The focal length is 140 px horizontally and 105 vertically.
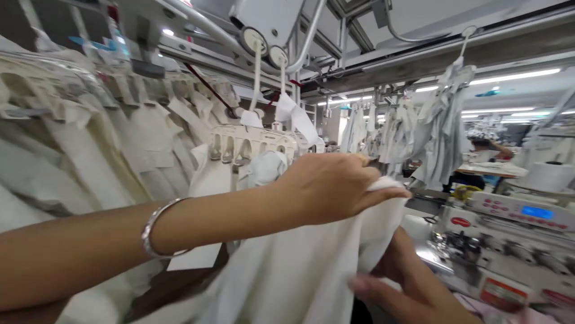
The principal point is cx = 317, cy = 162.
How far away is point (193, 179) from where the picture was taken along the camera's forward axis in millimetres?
441

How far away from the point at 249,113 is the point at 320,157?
0.992 ft

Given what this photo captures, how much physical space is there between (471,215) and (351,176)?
1.370 feet

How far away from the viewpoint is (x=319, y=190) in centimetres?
11.7

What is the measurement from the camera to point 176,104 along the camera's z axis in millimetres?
505

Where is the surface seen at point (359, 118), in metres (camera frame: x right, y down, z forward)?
(0.522, -0.724, 1.795)

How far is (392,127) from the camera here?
2023 mm

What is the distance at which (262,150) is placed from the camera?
359 mm

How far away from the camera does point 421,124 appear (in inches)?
45.31

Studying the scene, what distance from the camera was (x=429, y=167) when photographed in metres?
1.254

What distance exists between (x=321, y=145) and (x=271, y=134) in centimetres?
13.4

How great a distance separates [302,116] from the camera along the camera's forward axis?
1.145 feet

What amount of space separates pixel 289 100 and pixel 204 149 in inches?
11.45

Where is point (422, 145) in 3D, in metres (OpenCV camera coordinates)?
(0.970, -0.207, 1.335)

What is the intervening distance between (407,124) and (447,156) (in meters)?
0.664

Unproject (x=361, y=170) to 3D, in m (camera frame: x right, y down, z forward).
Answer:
(0.036, 0.009, 0.119)

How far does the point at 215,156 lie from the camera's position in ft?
1.417
